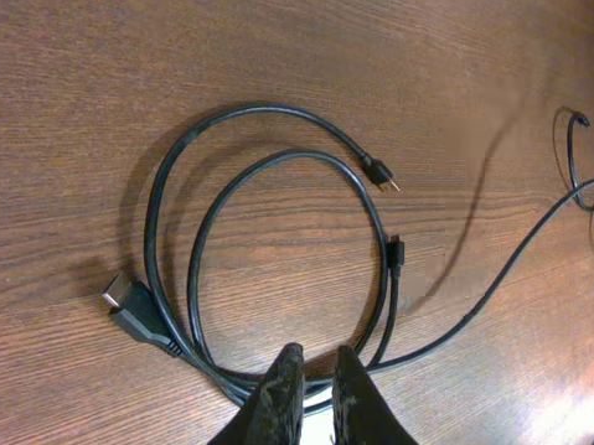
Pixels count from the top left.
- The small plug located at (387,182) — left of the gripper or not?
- no
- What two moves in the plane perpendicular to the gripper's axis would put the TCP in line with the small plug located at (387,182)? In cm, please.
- Shift 4.8 cm to the right and 4.0 cm down.
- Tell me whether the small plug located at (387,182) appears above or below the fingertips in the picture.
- The small plug located at (387,182) appears above the fingertips in the picture.
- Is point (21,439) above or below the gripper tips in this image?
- In the image, point (21,439) is below the gripper tips.
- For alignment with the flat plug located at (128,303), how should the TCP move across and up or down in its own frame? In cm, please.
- Aligning the claw with the flat plug located at (128,303) in the gripper frame takes 9.3 cm to the left and 4.5 cm down.
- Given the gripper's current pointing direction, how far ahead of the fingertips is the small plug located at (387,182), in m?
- Still 0.231 m.
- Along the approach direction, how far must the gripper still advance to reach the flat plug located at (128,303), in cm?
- 8.2 cm in the pointing direction.
